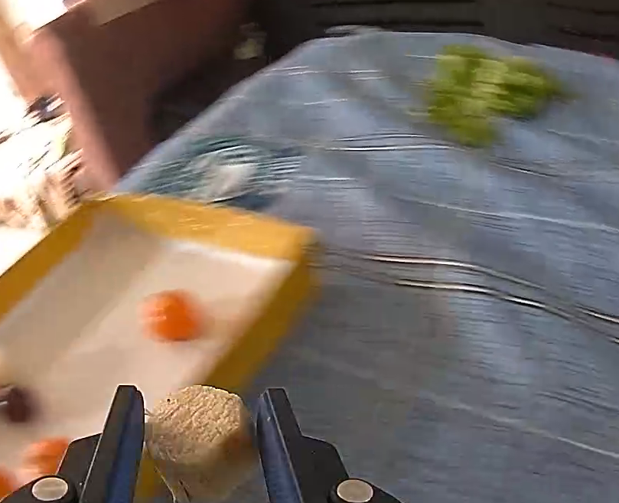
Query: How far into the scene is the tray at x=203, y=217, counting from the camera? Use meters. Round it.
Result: 0.33
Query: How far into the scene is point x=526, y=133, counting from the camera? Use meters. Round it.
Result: 0.39
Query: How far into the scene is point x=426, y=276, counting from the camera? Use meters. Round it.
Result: 0.29
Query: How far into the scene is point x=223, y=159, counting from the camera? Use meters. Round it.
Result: 0.46
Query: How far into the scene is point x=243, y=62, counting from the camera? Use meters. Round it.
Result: 1.48
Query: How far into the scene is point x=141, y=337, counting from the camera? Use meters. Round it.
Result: 0.29
